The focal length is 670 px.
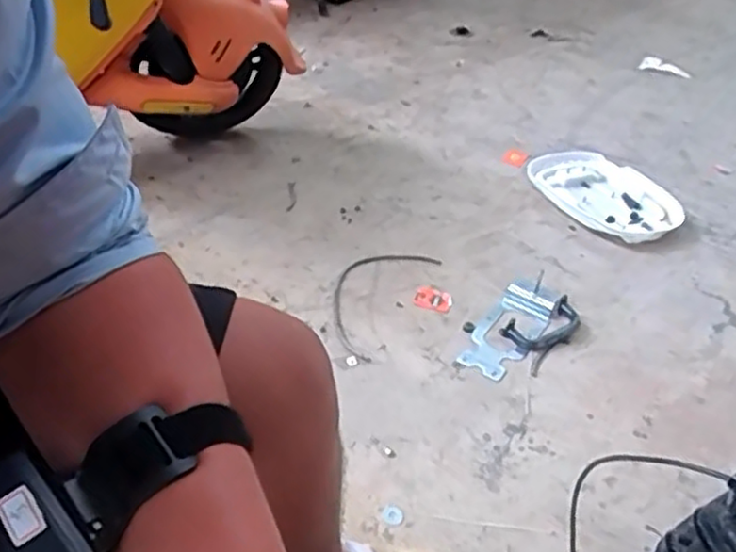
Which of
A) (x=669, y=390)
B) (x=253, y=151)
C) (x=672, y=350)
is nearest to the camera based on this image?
(x=669, y=390)

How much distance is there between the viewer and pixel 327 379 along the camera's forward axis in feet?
1.50

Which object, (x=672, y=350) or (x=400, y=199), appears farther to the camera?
(x=400, y=199)

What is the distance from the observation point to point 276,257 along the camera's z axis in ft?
4.41

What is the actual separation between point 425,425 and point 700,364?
1.788 feet

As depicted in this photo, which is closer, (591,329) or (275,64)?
(591,329)

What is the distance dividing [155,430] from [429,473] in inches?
28.85

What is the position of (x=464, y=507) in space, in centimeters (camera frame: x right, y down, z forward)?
(13.3, 32.0, 93.2)

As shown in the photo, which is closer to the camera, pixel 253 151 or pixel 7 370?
pixel 7 370

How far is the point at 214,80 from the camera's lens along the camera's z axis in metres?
1.44

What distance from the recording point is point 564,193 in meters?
1.59

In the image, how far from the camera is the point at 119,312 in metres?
0.32

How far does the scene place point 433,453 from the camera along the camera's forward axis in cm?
101.0

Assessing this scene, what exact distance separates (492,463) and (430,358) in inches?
9.06

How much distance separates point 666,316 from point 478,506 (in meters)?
0.60

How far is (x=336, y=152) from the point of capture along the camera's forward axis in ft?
5.45

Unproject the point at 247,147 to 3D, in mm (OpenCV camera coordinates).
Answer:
(-297, -317, 1660)

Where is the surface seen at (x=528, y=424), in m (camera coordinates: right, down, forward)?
(0.252, 0.233, 1.058)

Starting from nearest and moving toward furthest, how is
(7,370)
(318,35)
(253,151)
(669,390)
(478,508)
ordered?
(7,370) < (478,508) < (669,390) < (253,151) < (318,35)

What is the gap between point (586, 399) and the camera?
3.664 feet

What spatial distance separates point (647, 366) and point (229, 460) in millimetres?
1060

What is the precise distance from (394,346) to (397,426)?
0.18m

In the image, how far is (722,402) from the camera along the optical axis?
114.7 centimetres
